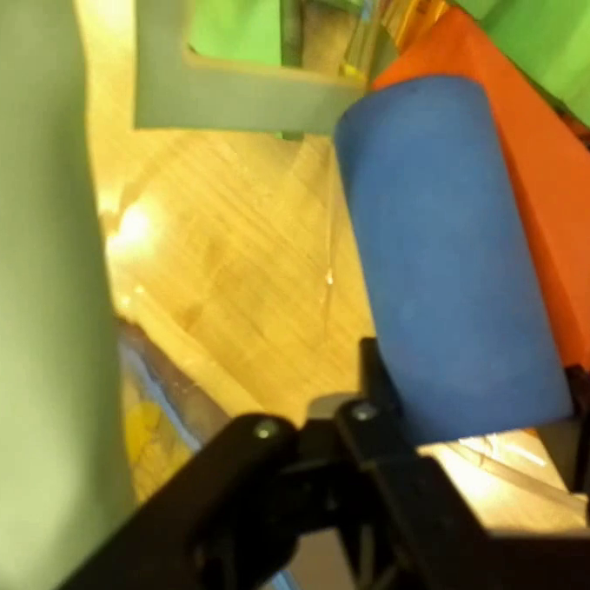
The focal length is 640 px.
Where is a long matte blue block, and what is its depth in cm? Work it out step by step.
Position in the image: (454, 294)
Edge pixels: (366, 283), (525, 239)
Apparent size = √((525 − 366)² + (283 − 239)²) = 165 px
True size ≈ 3.5 cm
Depth = focal length × true size ÷ apparent size = 640 × 3.5 ÷ 165 = 13.6 cm
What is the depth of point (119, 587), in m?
0.08
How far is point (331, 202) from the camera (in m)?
0.32
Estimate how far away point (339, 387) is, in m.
0.35
